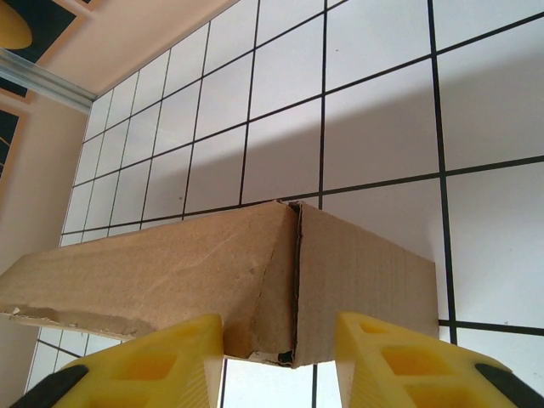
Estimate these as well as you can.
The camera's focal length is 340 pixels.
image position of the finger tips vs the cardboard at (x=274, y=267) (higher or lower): Lower.
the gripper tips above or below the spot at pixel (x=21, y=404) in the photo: Above.
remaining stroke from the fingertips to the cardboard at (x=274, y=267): 1.3 centimetres.
